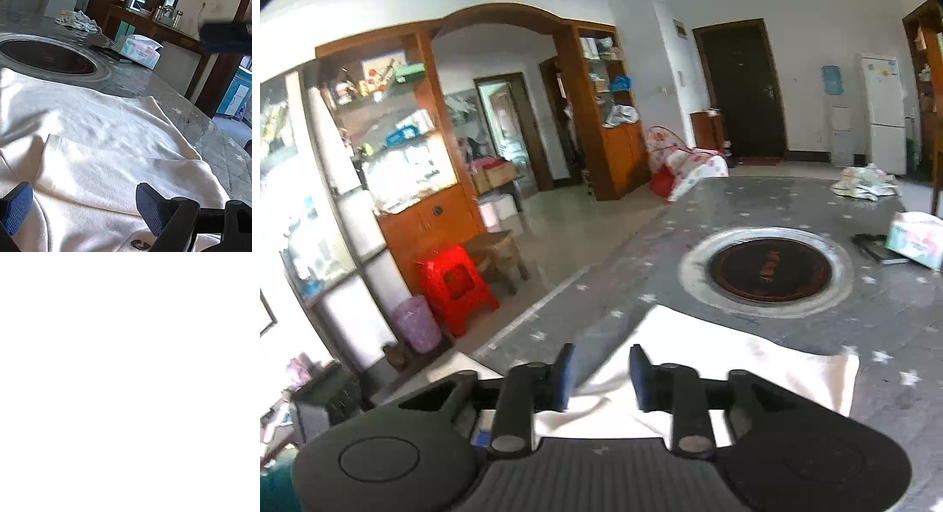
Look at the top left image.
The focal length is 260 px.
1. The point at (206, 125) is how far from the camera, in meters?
0.550 m
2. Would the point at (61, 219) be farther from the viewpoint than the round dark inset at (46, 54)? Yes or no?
no
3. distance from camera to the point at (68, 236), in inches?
6.7 in
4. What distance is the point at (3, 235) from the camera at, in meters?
0.065 m
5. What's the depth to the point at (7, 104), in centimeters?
29.0 cm
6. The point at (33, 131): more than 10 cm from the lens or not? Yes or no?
yes
